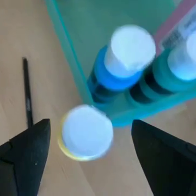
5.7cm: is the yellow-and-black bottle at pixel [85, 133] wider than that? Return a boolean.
False

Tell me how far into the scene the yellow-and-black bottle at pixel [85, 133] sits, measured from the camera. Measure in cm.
8.9cm

